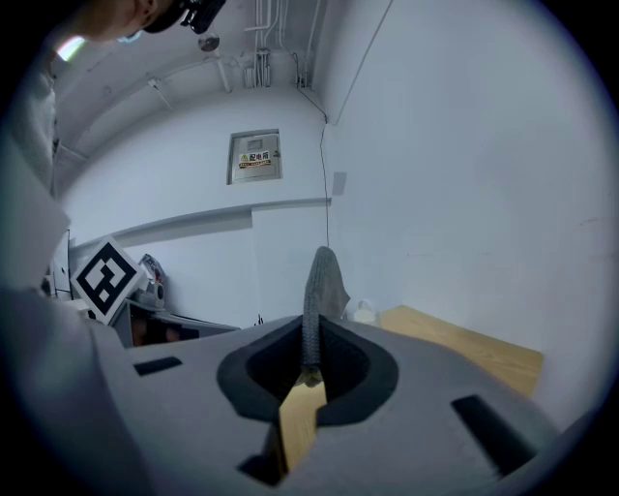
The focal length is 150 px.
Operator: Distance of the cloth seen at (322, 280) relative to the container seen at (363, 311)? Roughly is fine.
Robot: Somewhere around 21 centimeters.
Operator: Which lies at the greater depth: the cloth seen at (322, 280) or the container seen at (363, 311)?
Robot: I think the container.
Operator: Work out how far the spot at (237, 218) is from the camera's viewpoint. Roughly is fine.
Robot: 118 centimeters or so.
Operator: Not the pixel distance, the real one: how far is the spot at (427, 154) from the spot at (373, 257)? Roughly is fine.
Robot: I'd say 61 centimeters.
